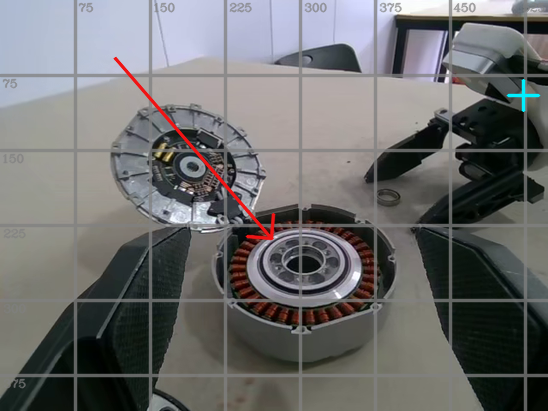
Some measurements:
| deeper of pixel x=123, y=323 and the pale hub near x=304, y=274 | The pale hub near x=304, y=274. |
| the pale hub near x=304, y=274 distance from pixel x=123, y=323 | 0.102 metres. |
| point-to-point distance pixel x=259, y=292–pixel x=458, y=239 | 0.089 metres. |
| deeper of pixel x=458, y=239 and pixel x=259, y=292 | Pixel x=259, y=292. |
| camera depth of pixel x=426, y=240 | 0.097 metres. |
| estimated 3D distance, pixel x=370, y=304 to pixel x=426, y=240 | 0.057 metres. |
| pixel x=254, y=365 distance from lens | 0.147 metres. |
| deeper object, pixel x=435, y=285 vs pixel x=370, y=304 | Pixel x=370, y=304. |
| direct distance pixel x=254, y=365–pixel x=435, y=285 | 0.090 metres. |
